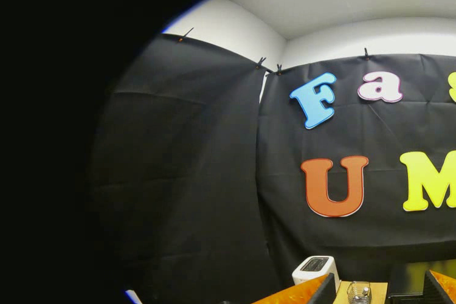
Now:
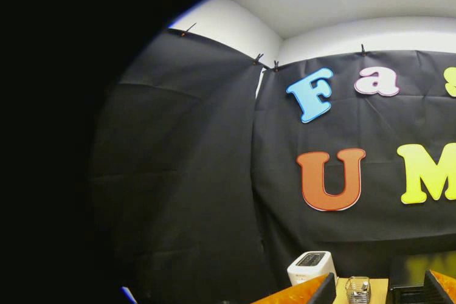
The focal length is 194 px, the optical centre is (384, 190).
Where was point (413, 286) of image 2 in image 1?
[411, 294]
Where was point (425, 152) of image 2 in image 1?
[427, 159]
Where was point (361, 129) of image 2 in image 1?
[364, 136]
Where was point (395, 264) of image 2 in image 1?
[395, 270]
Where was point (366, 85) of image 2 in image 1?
[369, 91]
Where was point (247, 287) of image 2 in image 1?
[254, 292]
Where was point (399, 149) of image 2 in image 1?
[402, 157]
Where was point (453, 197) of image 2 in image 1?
[455, 205]
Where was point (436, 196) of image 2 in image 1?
[437, 203]
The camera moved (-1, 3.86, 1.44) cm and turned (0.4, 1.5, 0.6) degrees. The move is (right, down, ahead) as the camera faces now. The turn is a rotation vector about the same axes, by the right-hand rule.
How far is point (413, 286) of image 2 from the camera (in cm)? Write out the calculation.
Same point in image 1: (411, 294)
Lens distortion: too large to triangulate
Depth ≈ 35.2 cm
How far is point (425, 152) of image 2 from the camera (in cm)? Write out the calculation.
Same point in image 1: (427, 159)
Lens distortion: too large to triangulate
Depth ≈ 78.9 cm
